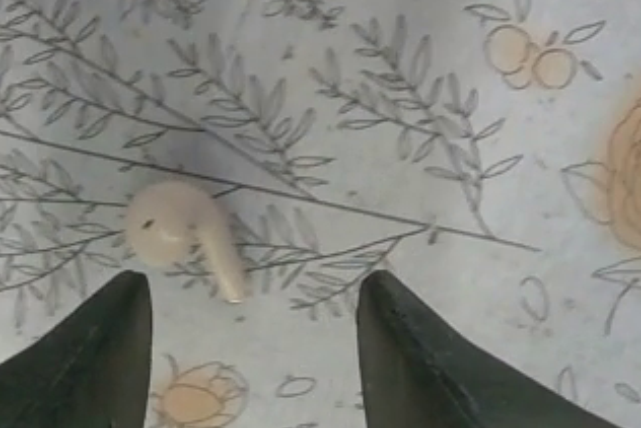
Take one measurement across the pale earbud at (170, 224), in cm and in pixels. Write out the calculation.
True size ≈ 2.5 cm
Edge pixels: (128, 205), (237, 255)
Size in the image = √((237 − 128)² + (255 − 205)²) = 120 px
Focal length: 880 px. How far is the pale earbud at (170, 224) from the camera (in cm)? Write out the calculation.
Depth = focal length × true size ÷ size in the image = 880 × 2.5 ÷ 120 = 18.3 cm
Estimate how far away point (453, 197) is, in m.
0.182
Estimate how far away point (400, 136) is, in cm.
17.8
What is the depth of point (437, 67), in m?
0.174
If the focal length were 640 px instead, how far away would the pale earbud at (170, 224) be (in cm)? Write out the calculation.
Depth = focal length × true size ÷ size in the image = 640 × 2.5 ÷ 120 = 13.3 cm
